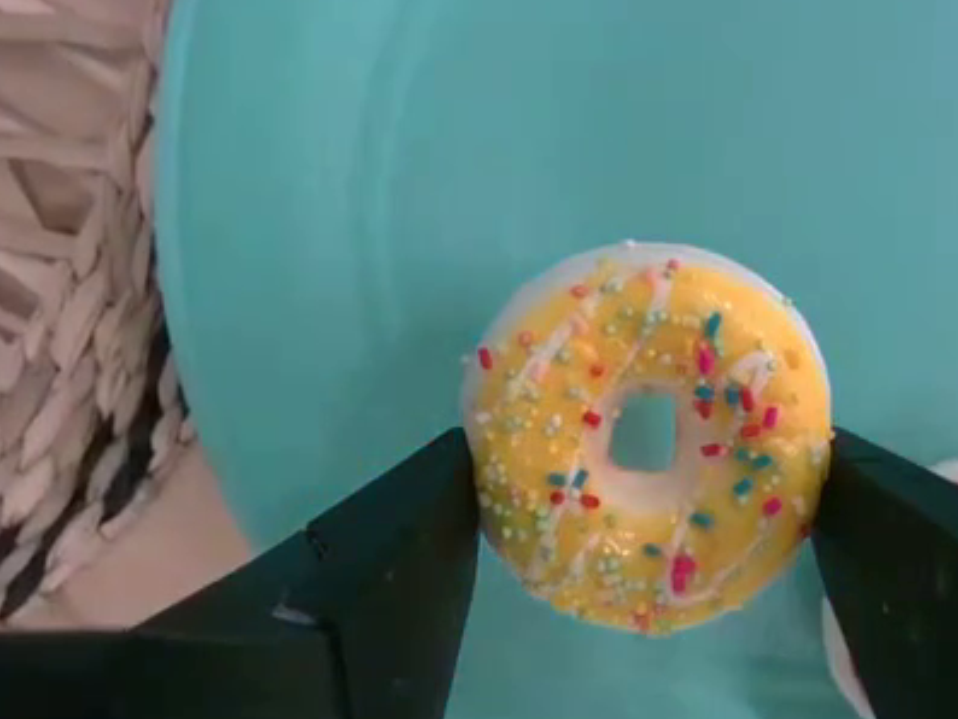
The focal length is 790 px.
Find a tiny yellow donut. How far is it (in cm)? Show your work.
Position in the image: (645, 546)
Endpoints: (645, 244), (645, 633)
Apparent span = 633 − 244 = 389 px
Physical span ≈ 4.7 cm
Distance = focal length × physical span ÷ apparent span = 790 × 4.7 ÷ 389 = 9.5 cm
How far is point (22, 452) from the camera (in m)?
0.13
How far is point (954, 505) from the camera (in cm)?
8.0
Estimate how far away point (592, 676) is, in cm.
13.2
